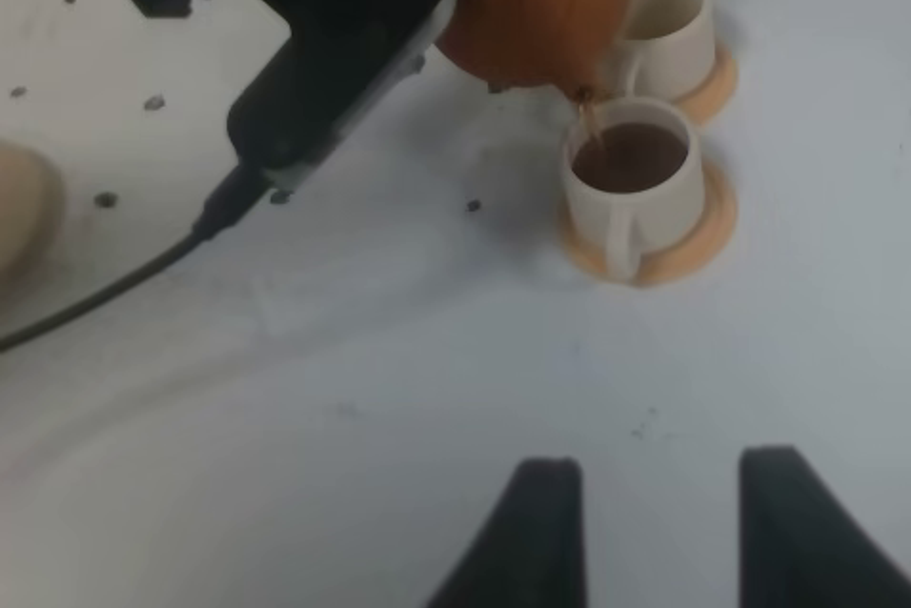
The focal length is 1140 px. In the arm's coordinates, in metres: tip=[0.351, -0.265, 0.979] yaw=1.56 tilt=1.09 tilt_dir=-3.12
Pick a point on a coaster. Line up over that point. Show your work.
Coaster: at (662, 267)
Going straight down, the gripper lands: below the image
Error right in the image ≈ 0.002 m
Error up in the image ≈ 0.217 m
Image right, in the arm's axes = (cos(yaw), sin(yaw)) = (cos(1.56), sin(1.56)) = (0.011, 1.000)
Image up, in the arm's axes = (-sin(yaw), cos(yaw)) = (-1.000, 0.011)
Move = error right × image right + error up × image up = 0.002 × (0.011, 1.000) + 0.217 × (-1.000, 0.011) = (-0.217, 0.004) m
New position = tip + move = (0.351, -0.265) + (-0.217, 0.004) = (0.134, -0.261) m
Distance to move = √((-0.217)² + 0.004²) = 0.217 m
Lined up to begin with (within 0.02 m)? 0.217 ≥ 0.02, so no
